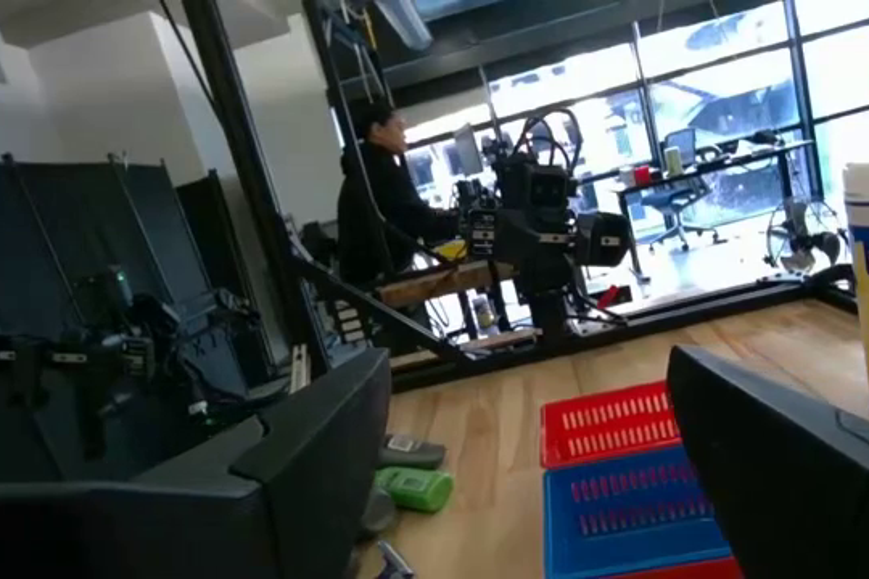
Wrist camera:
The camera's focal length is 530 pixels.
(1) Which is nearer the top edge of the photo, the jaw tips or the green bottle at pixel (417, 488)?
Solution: The jaw tips are nearer the top of the photo than the green bottle at pixel (417, 488).
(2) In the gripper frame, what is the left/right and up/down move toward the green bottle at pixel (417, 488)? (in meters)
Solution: It's 0.078 meters to the left and 0.278 meters down in the gripper's frame.
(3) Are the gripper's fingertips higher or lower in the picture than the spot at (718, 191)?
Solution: In the picture, the gripper's fingertips appear lower than the spot at (718, 191).
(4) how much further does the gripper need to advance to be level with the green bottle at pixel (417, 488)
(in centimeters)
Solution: 28.2 centimeters ahead.
